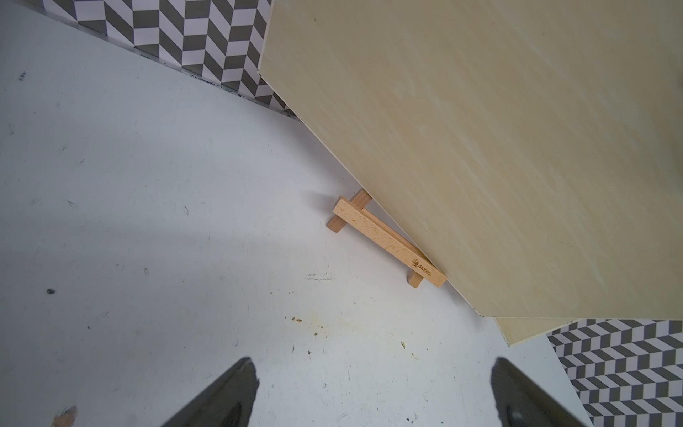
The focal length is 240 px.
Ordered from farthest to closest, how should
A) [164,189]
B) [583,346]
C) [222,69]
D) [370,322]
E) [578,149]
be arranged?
[583,346], [222,69], [370,322], [164,189], [578,149]

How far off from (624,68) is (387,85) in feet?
0.510

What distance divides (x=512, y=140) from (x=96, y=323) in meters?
0.349

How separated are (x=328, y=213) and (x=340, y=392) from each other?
0.709ft

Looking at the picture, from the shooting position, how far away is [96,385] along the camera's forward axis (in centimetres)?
16.1

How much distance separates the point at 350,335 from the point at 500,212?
0.209 meters

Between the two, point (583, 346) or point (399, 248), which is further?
point (583, 346)

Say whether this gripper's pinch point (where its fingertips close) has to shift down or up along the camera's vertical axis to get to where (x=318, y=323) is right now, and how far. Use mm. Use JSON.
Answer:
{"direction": "down", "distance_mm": 56}

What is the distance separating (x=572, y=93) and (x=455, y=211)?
13.4 centimetres

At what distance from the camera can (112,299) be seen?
18.6 centimetres

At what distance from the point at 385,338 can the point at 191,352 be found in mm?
212

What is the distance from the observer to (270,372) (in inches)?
8.70

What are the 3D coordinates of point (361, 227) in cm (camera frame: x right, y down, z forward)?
(1.1, 0.7, 32.8)

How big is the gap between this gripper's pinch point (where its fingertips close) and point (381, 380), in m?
0.222

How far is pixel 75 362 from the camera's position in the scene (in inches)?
6.35

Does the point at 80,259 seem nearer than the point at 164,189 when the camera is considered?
Yes

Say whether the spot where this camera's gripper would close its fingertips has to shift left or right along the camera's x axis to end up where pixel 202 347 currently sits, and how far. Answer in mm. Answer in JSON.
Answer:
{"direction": "left", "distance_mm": 130}

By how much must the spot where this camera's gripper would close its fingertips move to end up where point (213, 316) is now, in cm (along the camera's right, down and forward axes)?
(-12.9, 3.0, 12.2)

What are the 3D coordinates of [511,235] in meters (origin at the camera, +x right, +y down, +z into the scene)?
(0.166, 0.012, 0.253)

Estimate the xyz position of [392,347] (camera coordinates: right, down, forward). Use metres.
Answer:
(0.049, 0.151, 0.310)

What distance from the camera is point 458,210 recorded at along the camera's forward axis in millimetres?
269

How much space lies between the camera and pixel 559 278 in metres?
0.254

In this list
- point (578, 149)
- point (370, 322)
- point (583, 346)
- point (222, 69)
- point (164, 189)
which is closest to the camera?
point (578, 149)

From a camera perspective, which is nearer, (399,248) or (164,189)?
(164,189)

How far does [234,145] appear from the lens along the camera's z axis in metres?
0.341

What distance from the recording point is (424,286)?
407mm

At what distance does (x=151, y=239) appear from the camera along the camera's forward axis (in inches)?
8.70
